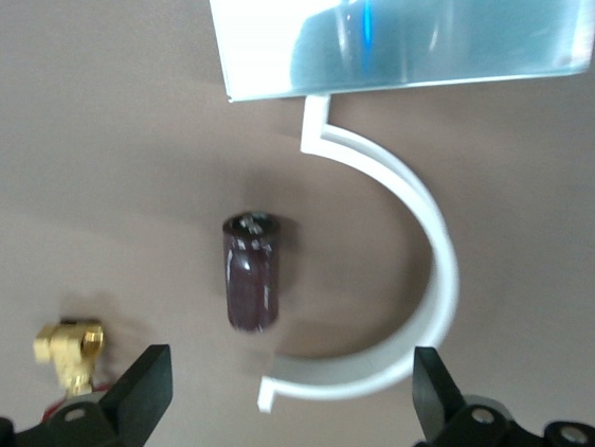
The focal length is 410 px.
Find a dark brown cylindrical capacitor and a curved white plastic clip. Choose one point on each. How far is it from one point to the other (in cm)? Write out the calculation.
Dark brown cylindrical capacitor: at (249, 232), depth ≈ 21.0 cm
Curved white plastic clip: at (367, 372), depth ≈ 24.2 cm
Gap across the image ≈ 10.6 cm
Depth gap = 24.2 - 21.0 = 3.2 cm
Straight-line distance = √(gap across the image² + depth gap²) = √(10.6² + 3.2²) = 11.1 cm
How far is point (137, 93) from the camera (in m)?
0.206
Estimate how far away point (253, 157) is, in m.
0.213
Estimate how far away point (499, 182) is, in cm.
20.2
